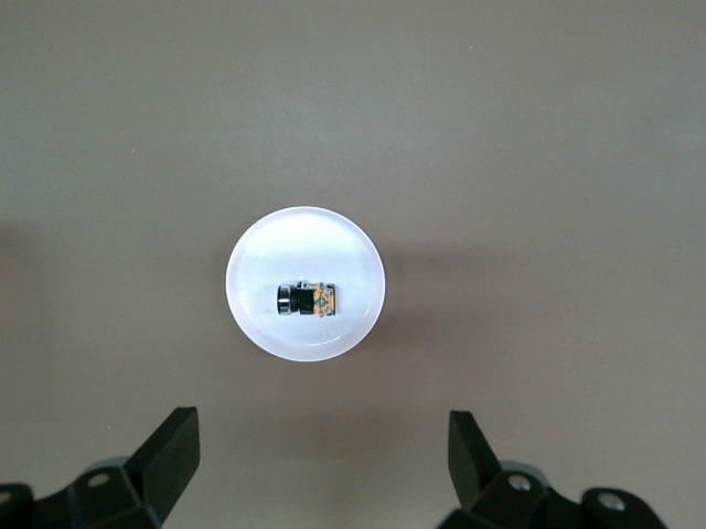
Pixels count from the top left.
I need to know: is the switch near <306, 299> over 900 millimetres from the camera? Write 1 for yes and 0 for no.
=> 0
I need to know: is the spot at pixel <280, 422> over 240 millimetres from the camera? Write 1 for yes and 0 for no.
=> 1
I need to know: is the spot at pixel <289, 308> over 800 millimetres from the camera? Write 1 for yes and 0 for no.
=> 0
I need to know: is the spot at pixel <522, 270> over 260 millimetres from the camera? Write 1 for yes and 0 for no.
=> 1
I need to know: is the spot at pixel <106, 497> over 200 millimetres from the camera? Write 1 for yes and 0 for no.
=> 0
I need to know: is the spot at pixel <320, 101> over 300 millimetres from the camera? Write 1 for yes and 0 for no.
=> 1
